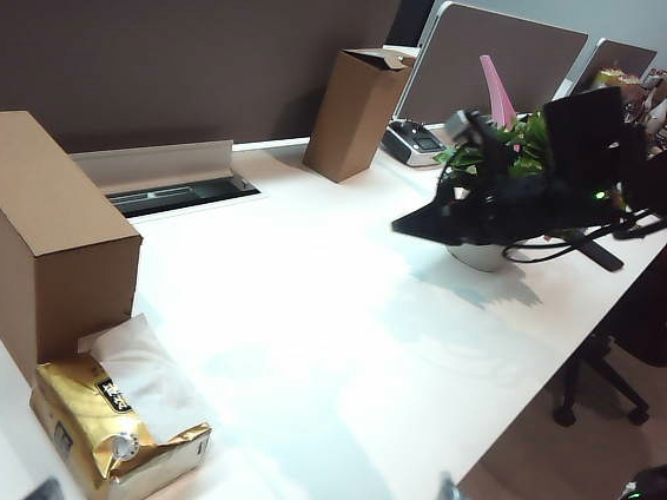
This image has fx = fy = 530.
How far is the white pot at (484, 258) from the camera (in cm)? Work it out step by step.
Physical size ≈ 8.4 cm
Opposite edges: (455, 258), (502, 258)
Apparent size = 502 − 455 = 47 px
Distance = focal length × physical size / apparent size = 530 × 8.4 / 47 = 94.7 cm
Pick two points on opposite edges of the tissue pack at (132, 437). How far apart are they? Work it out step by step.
Physical size ≈ 13.9 cm
Opposite edges: (80, 354), (163, 485)
Apparent size = √((163 − 80)² + (485 − 354)²) = 155 px
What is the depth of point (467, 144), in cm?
52.2
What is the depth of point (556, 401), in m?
2.096
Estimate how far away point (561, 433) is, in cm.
195.6
